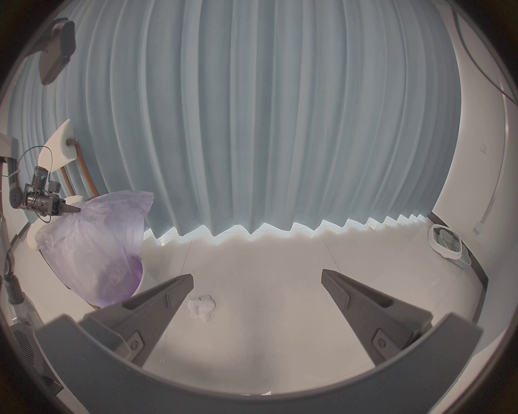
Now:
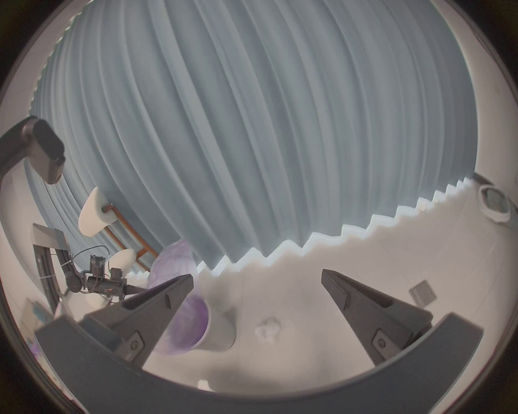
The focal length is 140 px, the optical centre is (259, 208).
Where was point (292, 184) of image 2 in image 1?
[256, 167]
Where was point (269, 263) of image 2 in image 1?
[216, 242]
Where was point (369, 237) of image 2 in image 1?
[317, 237]
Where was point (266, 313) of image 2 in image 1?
[204, 290]
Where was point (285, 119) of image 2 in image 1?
[268, 106]
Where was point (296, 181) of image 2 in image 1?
[261, 166]
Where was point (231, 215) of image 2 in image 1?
[190, 184]
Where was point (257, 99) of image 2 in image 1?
[250, 80]
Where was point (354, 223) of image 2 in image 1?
[304, 223]
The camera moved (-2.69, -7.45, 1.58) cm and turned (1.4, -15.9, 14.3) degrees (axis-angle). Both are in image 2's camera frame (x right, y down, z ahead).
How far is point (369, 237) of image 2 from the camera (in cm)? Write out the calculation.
Match in image 1: (317, 237)
Lens distortion: too large to triangulate
Estimated depth ~ 62.0 cm
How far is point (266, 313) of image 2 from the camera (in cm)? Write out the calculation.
Match in image 1: (204, 290)
Lens distortion: too large to triangulate
Estimated depth ~ 53.1 cm
